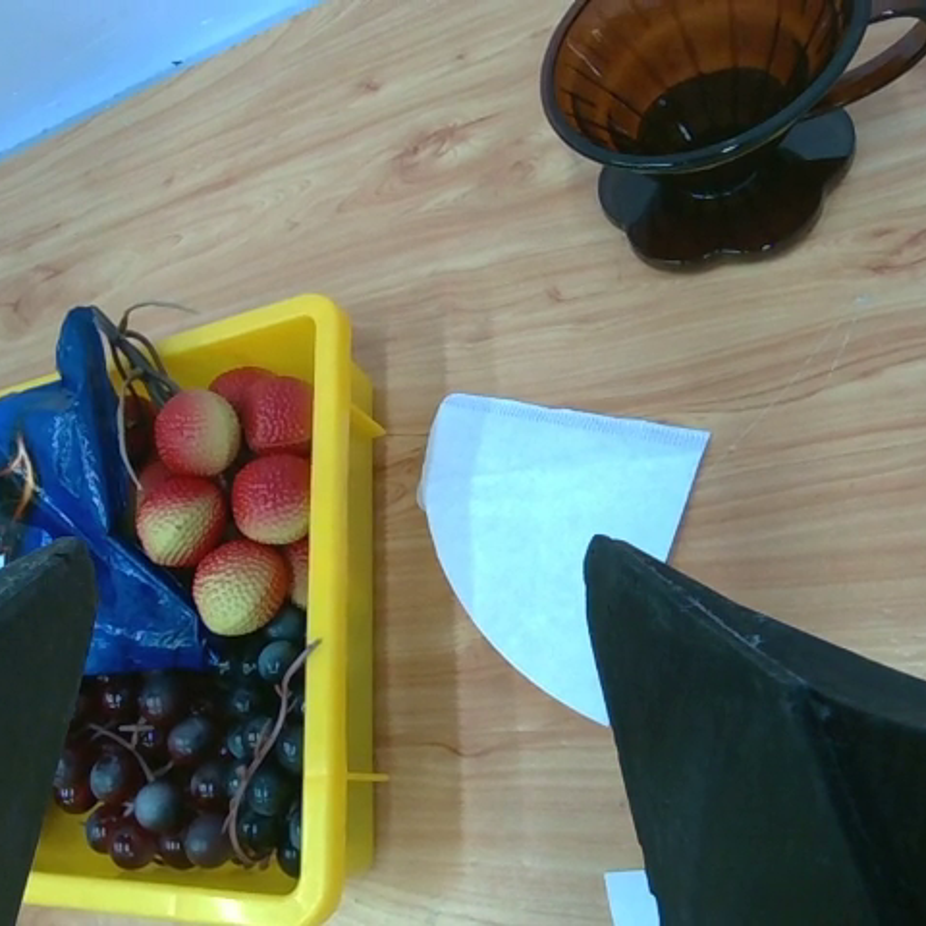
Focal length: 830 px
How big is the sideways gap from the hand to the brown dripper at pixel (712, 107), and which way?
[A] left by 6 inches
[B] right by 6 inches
[B] right by 6 inches
